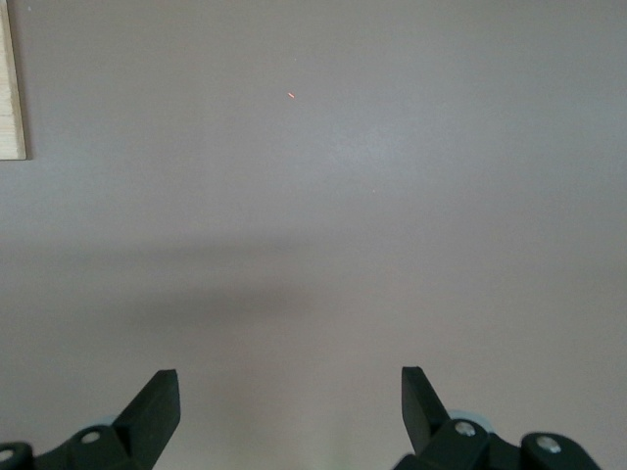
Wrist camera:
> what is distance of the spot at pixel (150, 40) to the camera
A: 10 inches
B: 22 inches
B
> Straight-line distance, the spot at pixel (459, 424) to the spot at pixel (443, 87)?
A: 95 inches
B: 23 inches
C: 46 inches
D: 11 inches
B
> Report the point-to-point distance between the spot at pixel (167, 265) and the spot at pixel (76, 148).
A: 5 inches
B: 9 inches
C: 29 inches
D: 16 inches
B
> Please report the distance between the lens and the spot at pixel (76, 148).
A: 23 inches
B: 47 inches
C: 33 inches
A
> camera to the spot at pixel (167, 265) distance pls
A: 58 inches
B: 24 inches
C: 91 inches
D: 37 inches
B
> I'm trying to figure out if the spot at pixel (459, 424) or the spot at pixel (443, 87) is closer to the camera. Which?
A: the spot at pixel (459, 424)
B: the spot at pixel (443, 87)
A
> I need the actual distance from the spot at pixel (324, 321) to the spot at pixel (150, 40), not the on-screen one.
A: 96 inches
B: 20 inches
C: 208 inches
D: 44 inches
B
